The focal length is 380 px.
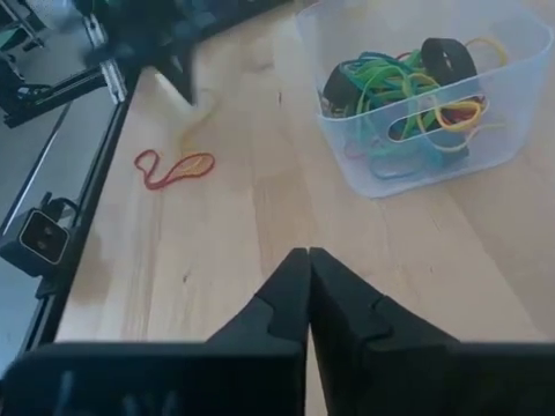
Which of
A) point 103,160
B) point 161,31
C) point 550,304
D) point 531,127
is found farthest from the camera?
point 103,160

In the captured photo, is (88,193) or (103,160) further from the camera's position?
(103,160)

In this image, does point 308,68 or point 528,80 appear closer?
point 528,80

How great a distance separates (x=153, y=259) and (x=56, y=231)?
0.379 ft

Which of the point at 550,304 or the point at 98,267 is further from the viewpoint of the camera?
the point at 98,267

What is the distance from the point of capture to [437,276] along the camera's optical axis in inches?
8.67

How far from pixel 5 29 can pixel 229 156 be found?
462.0 cm

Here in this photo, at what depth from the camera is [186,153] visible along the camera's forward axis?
419mm

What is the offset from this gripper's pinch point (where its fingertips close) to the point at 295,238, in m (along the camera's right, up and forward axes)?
(0.004, -0.004, 0.169)

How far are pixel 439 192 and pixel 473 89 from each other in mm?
75

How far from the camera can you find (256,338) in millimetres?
59

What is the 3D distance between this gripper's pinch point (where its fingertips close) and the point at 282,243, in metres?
0.171

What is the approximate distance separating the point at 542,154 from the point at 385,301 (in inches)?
9.54

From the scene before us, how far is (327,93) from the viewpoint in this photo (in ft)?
1.082

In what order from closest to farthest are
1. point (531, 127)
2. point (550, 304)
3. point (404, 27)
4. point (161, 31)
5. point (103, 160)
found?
point (550, 304) < point (531, 127) < point (161, 31) < point (404, 27) < point (103, 160)

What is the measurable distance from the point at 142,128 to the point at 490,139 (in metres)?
0.423

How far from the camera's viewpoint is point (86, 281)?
1.094ft

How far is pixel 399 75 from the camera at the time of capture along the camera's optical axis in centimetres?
29.9

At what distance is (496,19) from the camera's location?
0.291 meters

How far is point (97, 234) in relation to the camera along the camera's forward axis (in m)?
0.378

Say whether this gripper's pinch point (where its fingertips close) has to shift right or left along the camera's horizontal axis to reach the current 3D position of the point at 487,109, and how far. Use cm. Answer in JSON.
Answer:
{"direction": "right", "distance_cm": 11.4}

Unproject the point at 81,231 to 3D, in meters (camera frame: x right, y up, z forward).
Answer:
(-0.205, -0.025, 0.388)

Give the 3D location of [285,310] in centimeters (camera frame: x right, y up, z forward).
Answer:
(0.1, -1.9, 6.9)

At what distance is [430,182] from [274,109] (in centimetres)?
20.6

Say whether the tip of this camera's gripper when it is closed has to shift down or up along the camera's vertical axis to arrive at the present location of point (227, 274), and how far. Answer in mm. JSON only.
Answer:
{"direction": "down", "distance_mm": 31}

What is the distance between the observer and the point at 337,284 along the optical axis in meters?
0.082

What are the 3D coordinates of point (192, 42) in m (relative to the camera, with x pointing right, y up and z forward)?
(-0.094, 0.183, 0.411)
